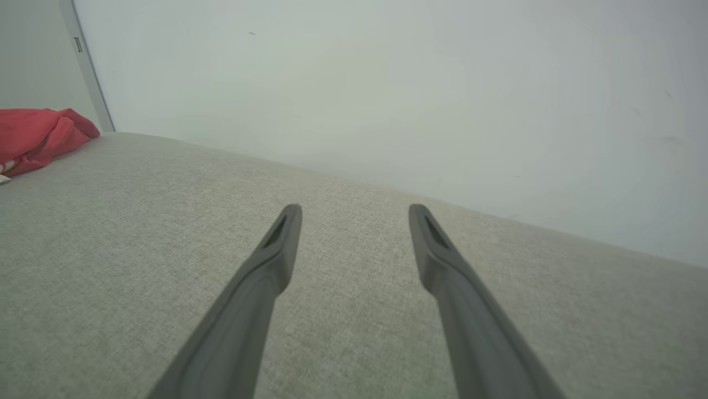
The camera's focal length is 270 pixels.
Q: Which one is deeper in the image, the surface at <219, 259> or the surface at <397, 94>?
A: surface at <397, 94>
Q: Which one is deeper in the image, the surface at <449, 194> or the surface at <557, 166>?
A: surface at <449, 194>
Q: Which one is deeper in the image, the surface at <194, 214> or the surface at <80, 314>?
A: surface at <194, 214>
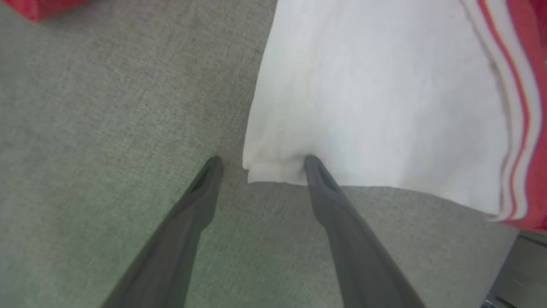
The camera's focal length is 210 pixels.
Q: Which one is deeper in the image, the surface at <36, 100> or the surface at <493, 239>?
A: surface at <493, 239>
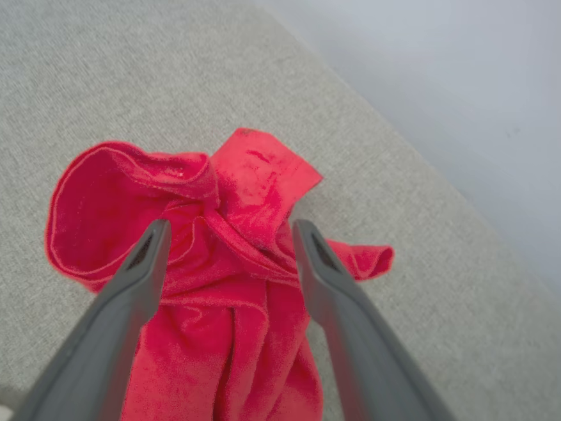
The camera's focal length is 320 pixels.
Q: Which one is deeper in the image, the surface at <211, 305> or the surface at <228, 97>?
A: surface at <228, 97>
